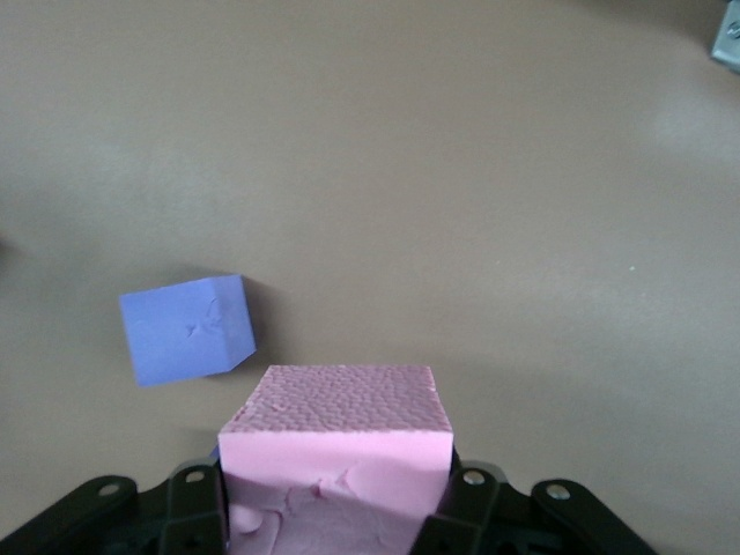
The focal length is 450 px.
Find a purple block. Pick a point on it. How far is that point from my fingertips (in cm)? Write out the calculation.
Where the fingertips would meet: at (345, 451), depth ≈ 16.4 cm
Purple block: at (189, 330), depth ≈ 27.7 cm
Forward = object depth − fingertip depth = 27.7 − 16.4 = 11.3 cm
Right of the fingertips ≈ -10.4 cm
Down from the fingertips ≈ -3.3 cm
Distance = √(forward² + right² + down²) = √(11.3² + (-10.4)² + (-3.3)²) = 15.7 cm
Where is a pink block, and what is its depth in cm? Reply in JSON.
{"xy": [334, 429], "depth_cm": 11.2}
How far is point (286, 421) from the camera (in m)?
0.116
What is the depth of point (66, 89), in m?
0.327
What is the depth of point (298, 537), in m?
0.113
